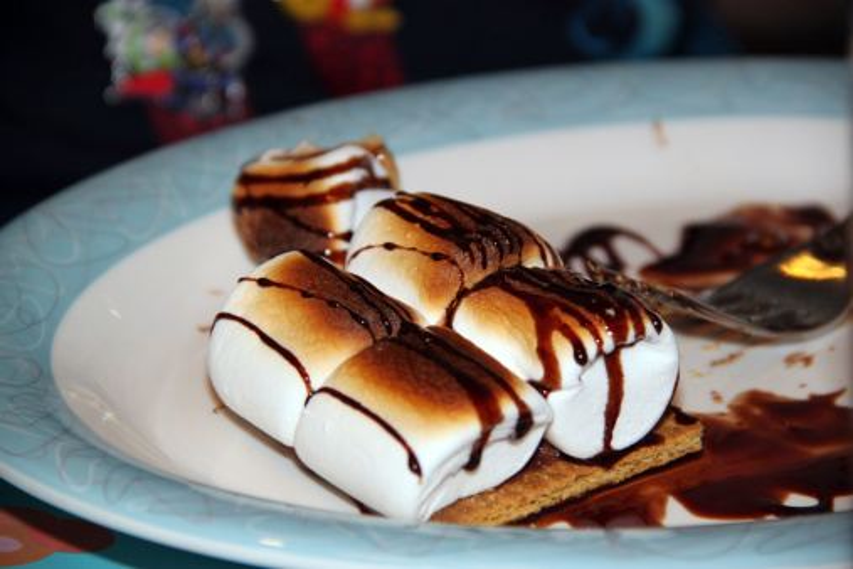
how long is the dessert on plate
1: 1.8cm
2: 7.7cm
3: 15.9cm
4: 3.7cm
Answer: 2: 7.7cm
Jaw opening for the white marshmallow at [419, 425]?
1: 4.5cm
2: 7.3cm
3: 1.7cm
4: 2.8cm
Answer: 4: 2.8cm
